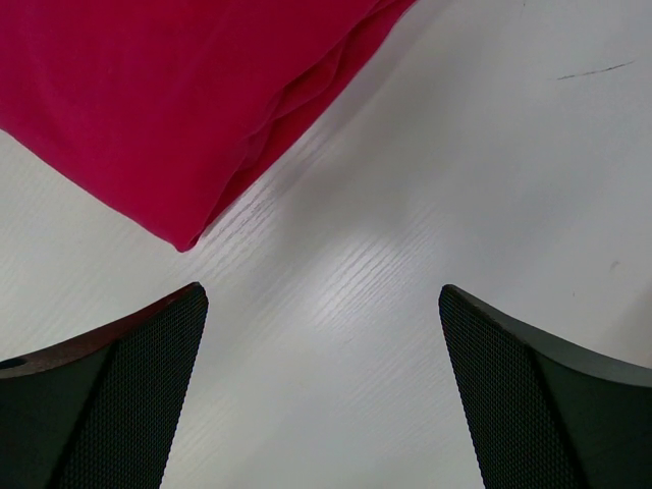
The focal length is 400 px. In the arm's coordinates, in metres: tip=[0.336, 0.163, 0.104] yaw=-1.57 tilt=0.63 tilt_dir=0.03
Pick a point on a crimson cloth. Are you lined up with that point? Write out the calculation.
Crimson cloth: at (161, 104)
Where the gripper would land if lowered vertically: (326, 238)
Gap right in the image ≈ -0.071 m
Gap up in the image ≈ 0.070 m
Image right, in the arm's axes = (cos(yaw), sin(yaw)) = (cos(-1.57), sin(-1.57)) = (0.001, -1.000)
Image up, in the arm's axes = (-sin(yaw), cos(yaw)) = (1.000, 0.001)
Move = gap right × image right + gap up × image up = -0.071 × (0.001, -1.000) + 0.070 × (1.000, 0.001) = (0.070, 0.071) m
Goal = tip + move = (0.336, 0.163) + (0.070, 0.071) = (0.406, 0.234) m
Length of the move = √(0.070² + 0.071²) = 0.100 m
Lined up (within 0.02 m)? 0.100 ≥ 0.02, so no
